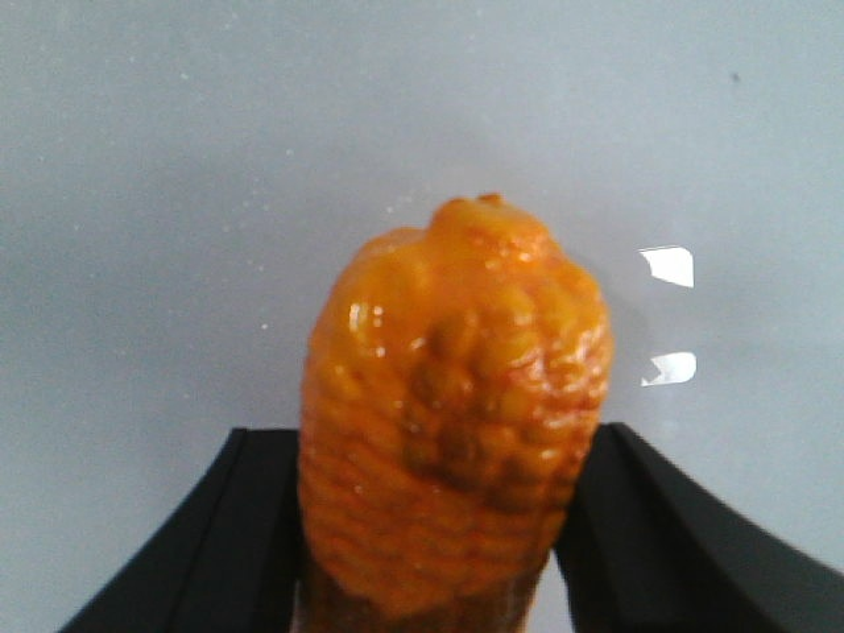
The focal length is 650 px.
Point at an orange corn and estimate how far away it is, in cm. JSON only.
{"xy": [462, 350], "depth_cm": 8.0}
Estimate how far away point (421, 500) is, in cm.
8.6
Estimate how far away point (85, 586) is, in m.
0.156
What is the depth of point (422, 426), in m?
0.083
